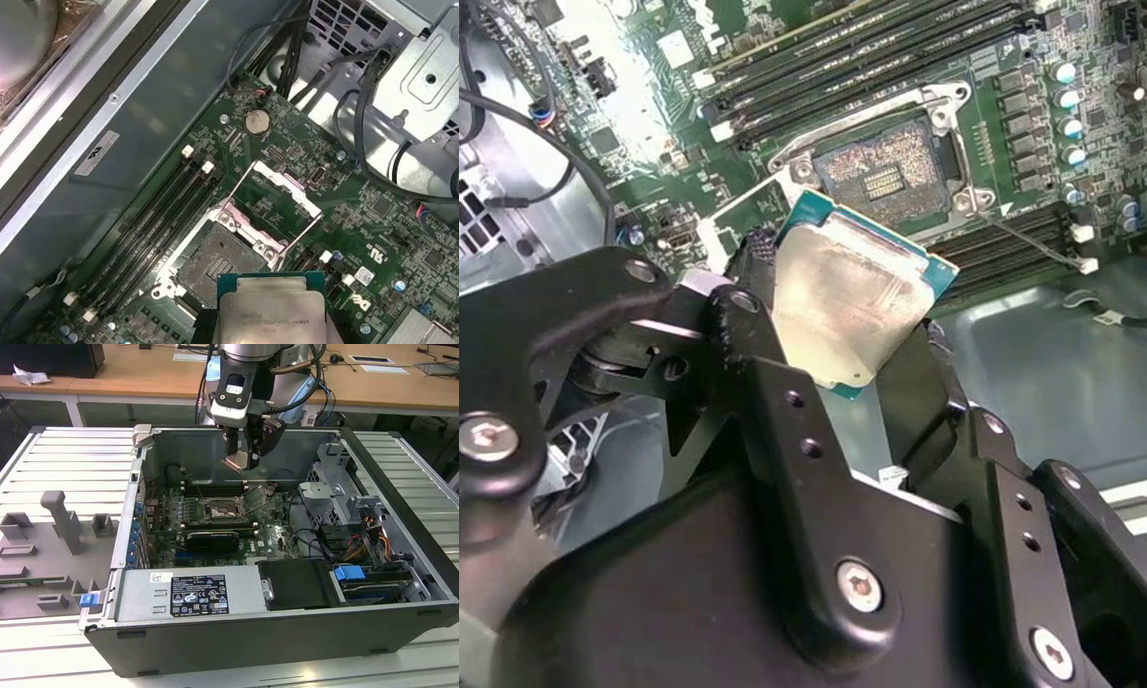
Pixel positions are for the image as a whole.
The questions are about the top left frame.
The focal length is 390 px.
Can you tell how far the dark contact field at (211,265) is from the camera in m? 0.311 m
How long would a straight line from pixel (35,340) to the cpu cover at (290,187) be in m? 0.242 m
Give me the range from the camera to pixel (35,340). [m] 0.318 m
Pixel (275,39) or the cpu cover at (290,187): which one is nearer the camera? The cpu cover at (290,187)
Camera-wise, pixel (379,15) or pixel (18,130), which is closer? Pixel (379,15)
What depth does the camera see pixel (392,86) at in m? 0.233 m
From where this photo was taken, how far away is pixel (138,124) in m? 0.226 m
